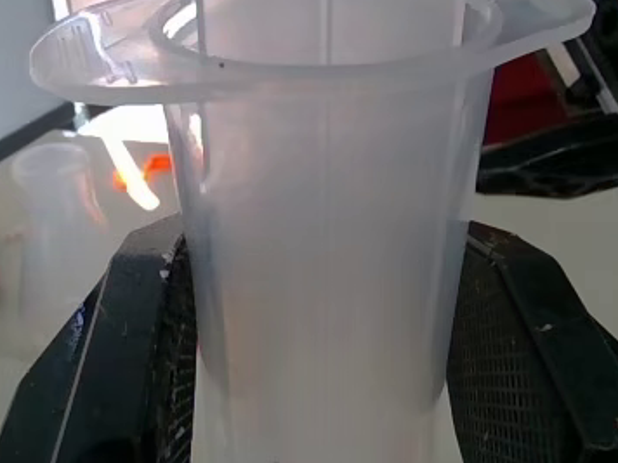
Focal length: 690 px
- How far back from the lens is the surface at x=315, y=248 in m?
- 0.078m
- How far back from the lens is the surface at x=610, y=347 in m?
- 0.069m
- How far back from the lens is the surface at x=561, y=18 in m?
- 0.080m
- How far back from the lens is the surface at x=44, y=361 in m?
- 0.066m
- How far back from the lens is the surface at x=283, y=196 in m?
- 0.075m
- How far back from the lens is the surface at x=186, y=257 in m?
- 0.088m
